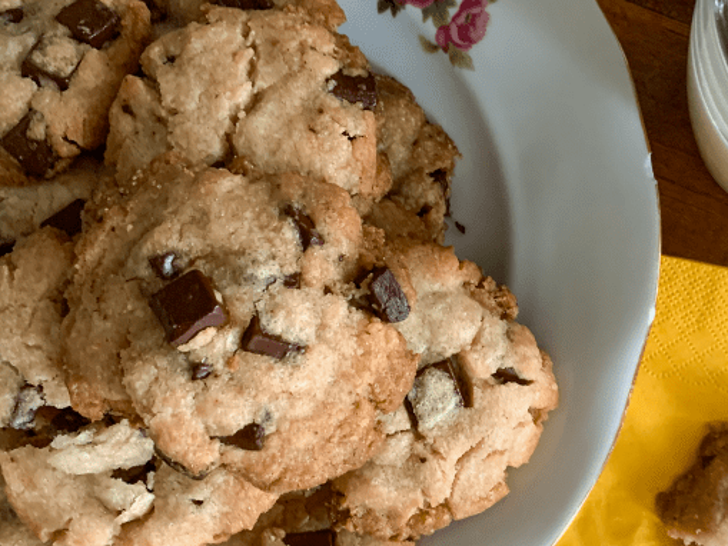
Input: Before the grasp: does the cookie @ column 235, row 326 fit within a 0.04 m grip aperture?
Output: No
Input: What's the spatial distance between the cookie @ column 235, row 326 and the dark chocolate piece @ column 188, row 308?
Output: 0.013 m
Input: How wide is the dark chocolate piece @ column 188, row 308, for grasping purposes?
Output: 0.012 m
